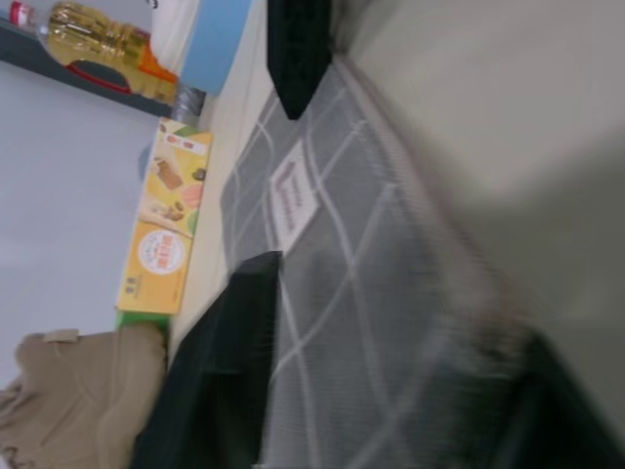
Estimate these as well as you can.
proximity winner the spot at pixel 547,18 vs the spot at pixel 138,248 ... The spot at pixel 547,18
proximity winner the spot at pixel 424,84 vs the spot at pixel 592,221 ... The spot at pixel 592,221
distance from camera to the spot at pixel 565,158 ... 0.07 metres
real distance the spot at pixel 592,221 to the spot at pixel 424,84 ... 0.07 metres
the spot at pixel 532,108 depth from viewpoint ... 0.08 metres
lens-to-spot at pixel 533,257 distance ... 0.07 metres
